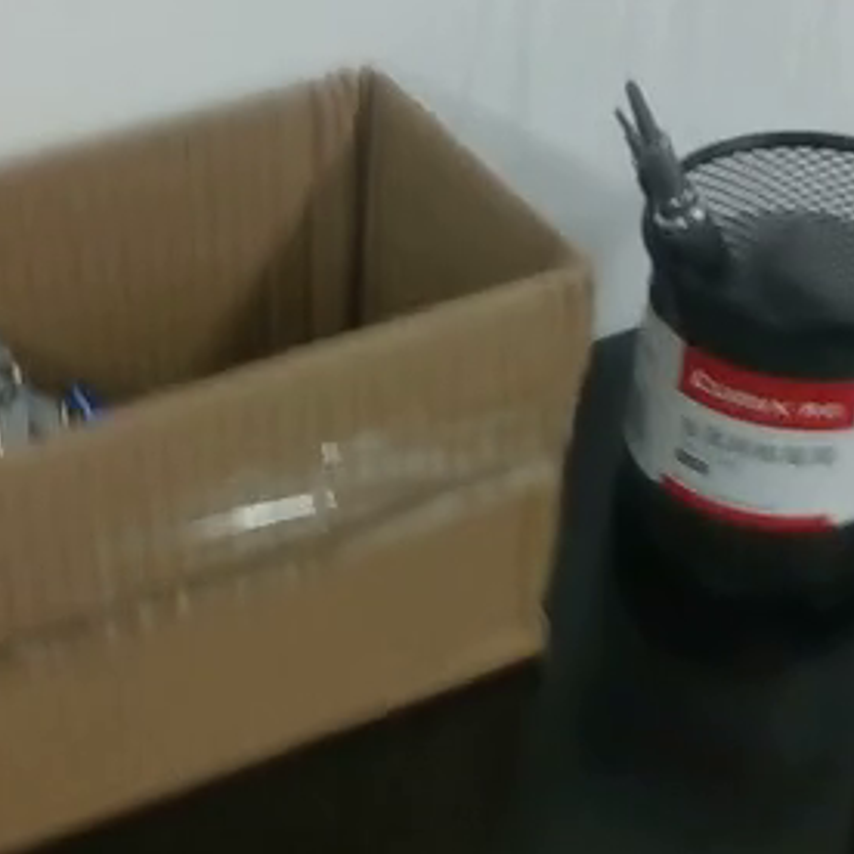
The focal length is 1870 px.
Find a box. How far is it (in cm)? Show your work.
Pixel: (202, 614)
Edges: (61, 154), (273, 752)
Size in the image = √((273 − 61)² + (752 − 154)²) = 634 px
True size ≈ 16.7 cm
Depth = focal length × true size ÷ size in the image = 1870 × 16.7 ÷ 634 = 49.3 cm
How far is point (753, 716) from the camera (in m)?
0.514
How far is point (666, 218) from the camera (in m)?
0.507
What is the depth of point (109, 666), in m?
0.455
